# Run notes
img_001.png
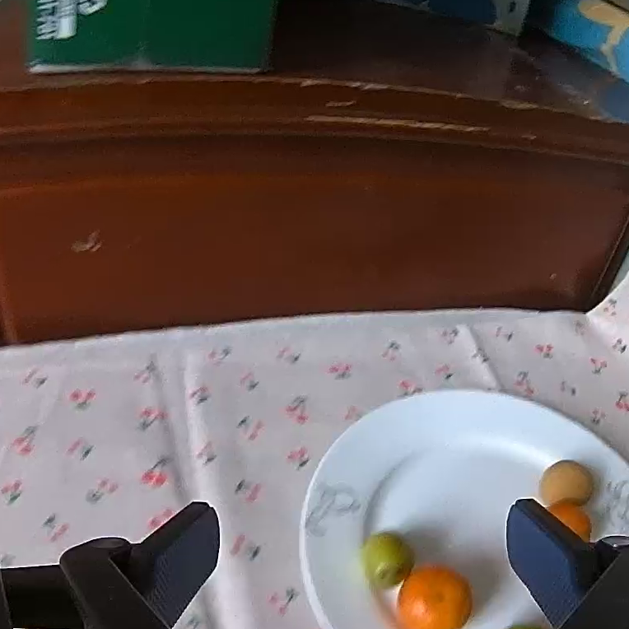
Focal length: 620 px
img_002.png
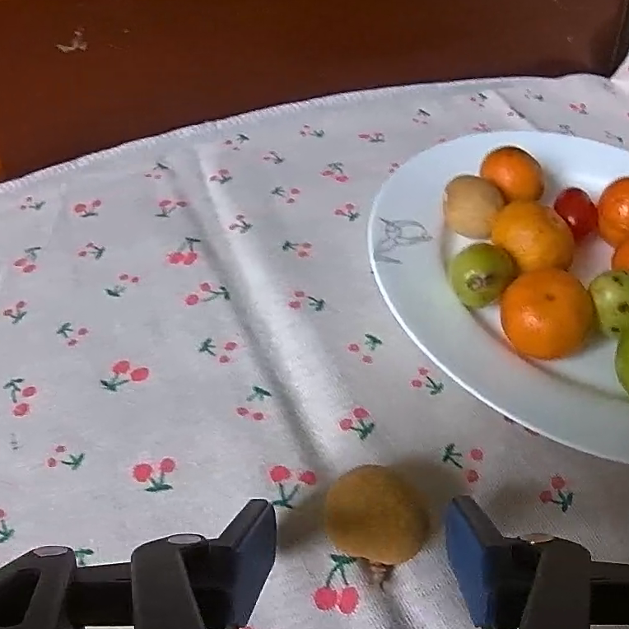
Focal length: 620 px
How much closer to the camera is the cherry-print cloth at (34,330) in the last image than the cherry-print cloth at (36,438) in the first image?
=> 7.2 centimetres
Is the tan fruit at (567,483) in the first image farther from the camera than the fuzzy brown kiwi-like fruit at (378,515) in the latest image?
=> Yes
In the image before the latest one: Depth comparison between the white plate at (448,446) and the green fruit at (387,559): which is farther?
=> The white plate
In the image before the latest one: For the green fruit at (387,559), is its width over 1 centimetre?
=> Yes
